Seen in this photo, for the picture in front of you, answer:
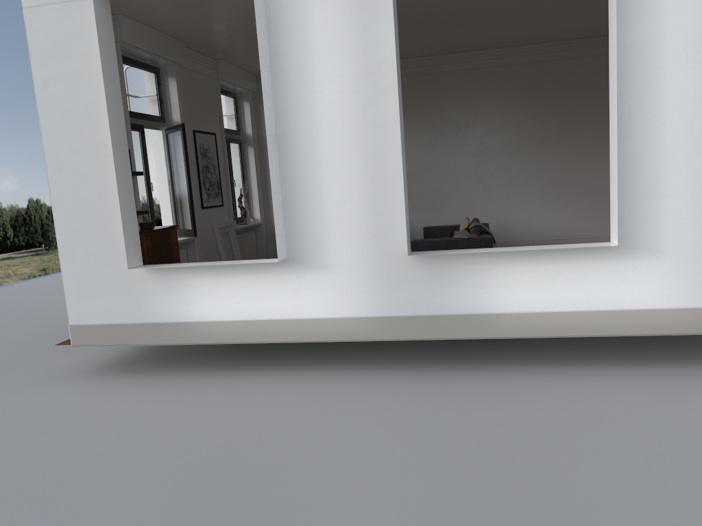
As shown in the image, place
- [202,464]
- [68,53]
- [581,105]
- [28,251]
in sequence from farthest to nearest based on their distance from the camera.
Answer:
[581,105] > [28,251] > [68,53] > [202,464]

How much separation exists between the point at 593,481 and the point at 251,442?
8.33 ft

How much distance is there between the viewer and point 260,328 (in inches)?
254

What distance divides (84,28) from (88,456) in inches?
169

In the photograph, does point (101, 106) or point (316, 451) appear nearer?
point (316, 451)

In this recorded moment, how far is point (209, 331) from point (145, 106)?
14.7 ft

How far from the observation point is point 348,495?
3.94 m

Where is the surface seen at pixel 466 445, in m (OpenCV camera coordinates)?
(0.86, 1.26, 4.53)

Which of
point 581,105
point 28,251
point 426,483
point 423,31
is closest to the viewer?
point 426,483

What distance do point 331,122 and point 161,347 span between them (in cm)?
406

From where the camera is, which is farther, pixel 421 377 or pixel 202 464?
pixel 421 377

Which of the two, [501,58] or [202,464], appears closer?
[202,464]

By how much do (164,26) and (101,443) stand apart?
6.17m

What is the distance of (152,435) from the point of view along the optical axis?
5.17m

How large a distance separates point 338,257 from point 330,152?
3.45 feet

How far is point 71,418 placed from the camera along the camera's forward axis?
571 centimetres

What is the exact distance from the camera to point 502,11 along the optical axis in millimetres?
9227

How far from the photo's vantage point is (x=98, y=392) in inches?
253

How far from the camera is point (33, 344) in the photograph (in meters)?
8.87

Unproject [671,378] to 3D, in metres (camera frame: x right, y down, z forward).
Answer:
(2.96, 0.94, 5.60)

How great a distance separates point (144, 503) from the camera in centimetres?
403

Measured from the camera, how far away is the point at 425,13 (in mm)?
9020

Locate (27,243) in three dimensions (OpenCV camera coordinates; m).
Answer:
(-5.82, -0.59, 10.93)
